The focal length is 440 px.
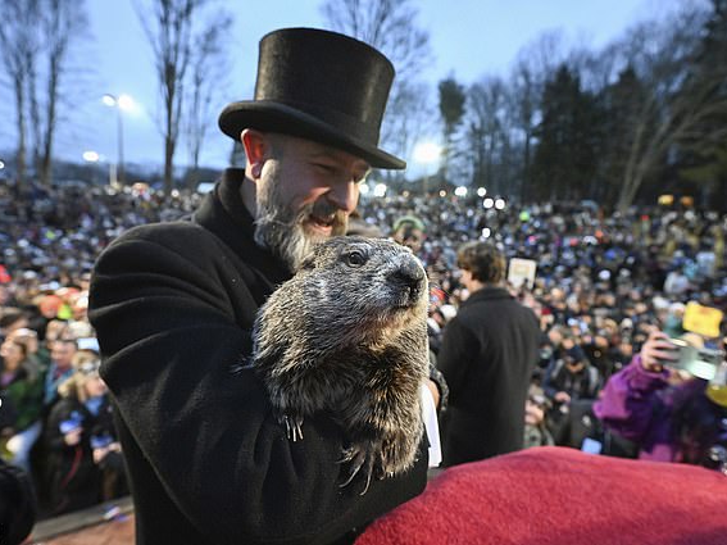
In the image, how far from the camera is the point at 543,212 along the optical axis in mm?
30806

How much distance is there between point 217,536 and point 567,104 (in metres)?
45.5

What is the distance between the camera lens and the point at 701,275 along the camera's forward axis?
19536 mm

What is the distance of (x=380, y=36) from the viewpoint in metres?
13.9

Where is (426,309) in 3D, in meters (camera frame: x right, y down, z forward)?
(0.18, 0.11, 1.26)

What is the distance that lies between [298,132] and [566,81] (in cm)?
4462

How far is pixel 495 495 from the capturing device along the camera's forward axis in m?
1.24

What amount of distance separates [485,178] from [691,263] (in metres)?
24.4

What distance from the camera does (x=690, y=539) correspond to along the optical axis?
1.09 meters

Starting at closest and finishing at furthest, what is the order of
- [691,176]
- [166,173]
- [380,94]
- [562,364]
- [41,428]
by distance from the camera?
[380,94], [41,428], [562,364], [166,173], [691,176]

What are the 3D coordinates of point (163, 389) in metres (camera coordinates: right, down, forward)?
(-0.49, 0.29, 1.09)

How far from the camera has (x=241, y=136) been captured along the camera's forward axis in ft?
5.75

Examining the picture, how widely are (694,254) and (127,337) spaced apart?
28.3 metres

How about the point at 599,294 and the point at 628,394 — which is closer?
the point at 628,394

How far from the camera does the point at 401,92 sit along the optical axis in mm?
15850

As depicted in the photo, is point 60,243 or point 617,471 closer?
point 617,471

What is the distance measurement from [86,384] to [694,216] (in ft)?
129

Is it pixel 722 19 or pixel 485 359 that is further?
pixel 722 19

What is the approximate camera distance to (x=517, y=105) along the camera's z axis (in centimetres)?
4253

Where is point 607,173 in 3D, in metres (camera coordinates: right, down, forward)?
(21.41, -8.68, 38.88)

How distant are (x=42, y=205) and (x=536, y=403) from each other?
1112 inches

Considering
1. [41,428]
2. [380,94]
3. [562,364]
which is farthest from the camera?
[562,364]

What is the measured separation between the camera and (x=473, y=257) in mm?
3766
